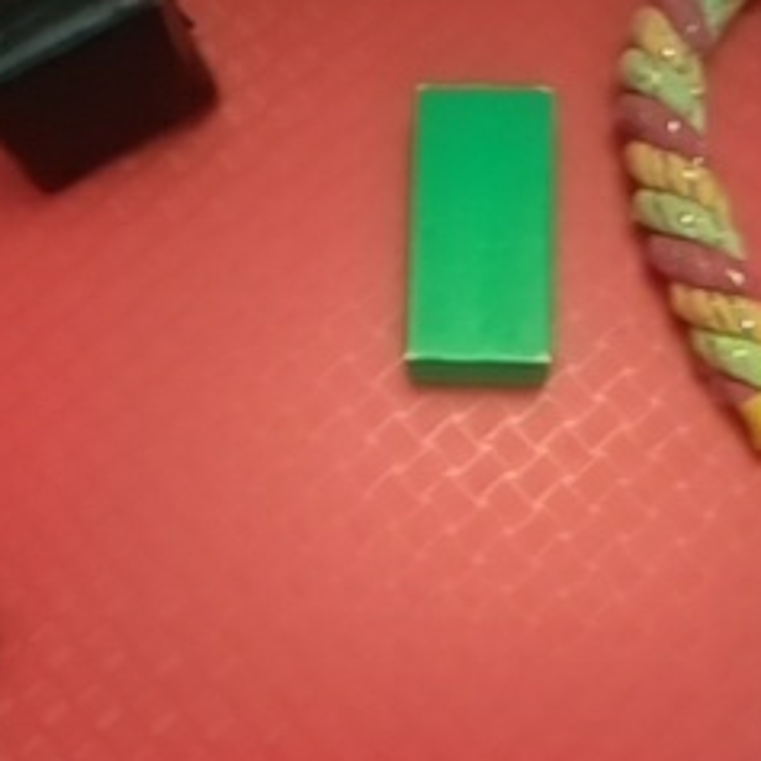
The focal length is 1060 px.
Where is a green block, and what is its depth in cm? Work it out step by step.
Location: (483, 191)
Opposite edges: (480, 88), (480, 383)
Size in the image = 383 - 88 = 295 px
Physical size ≈ 6.1 cm
Distance = focal length * physical size / size in the image = 1060 * 6.1 / 295 = 21.9 cm
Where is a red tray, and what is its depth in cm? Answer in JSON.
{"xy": [428, 727], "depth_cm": 20.8}
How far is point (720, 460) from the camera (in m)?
0.216
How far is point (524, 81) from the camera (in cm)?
23.2
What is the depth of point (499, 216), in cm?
20.9
